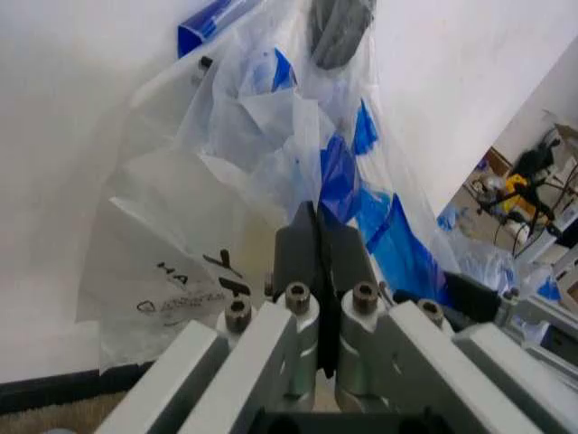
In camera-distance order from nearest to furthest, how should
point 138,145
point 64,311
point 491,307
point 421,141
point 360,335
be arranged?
1. point 360,335
2. point 491,307
3. point 138,145
4. point 64,311
5. point 421,141

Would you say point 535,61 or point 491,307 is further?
point 535,61

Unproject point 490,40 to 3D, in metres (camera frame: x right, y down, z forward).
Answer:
(0.295, -0.194, 0.425)

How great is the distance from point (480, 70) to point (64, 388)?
0.72 meters

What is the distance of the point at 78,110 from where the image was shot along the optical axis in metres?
0.25

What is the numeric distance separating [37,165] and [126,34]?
121mm

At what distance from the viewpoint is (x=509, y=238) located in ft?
10.18

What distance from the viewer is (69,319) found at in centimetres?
35.8

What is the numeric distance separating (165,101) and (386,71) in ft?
0.88

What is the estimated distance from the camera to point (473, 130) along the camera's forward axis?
539mm

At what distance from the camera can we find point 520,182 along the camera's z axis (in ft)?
10.63

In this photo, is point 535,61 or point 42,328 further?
point 535,61

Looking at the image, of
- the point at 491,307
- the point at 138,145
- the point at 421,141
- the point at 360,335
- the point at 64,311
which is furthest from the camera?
the point at 421,141

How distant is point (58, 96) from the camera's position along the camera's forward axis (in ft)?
0.77

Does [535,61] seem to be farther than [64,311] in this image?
Yes

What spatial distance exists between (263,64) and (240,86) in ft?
0.09

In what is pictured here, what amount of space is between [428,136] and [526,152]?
3.66 metres

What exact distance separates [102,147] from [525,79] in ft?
2.16

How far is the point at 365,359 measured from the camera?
8.9 centimetres

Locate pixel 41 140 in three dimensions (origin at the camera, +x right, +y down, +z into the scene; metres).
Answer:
(-0.211, -0.049, 0.246)

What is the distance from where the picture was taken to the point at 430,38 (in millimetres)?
374

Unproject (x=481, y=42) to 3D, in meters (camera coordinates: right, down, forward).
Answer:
(0.278, -0.189, 0.419)

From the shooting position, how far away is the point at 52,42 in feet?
0.71
